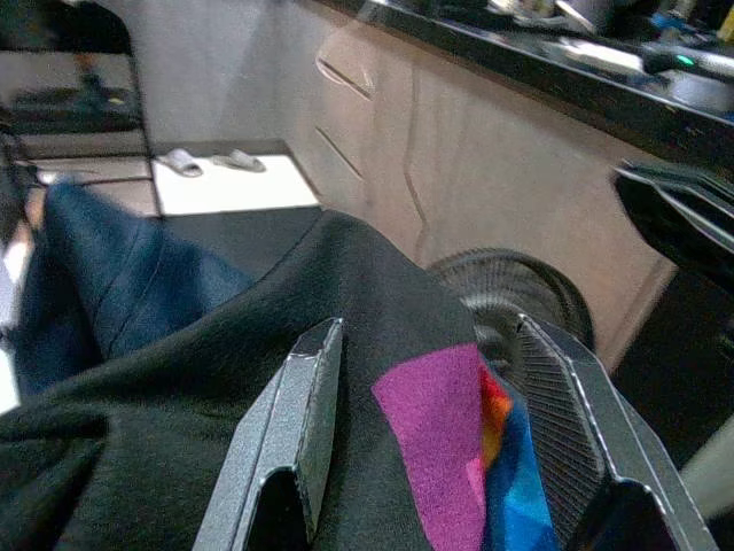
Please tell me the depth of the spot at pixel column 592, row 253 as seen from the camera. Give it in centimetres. 70.3
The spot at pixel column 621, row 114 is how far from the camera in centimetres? 63.1
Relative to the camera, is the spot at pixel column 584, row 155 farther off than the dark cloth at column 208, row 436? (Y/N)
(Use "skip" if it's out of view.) Y
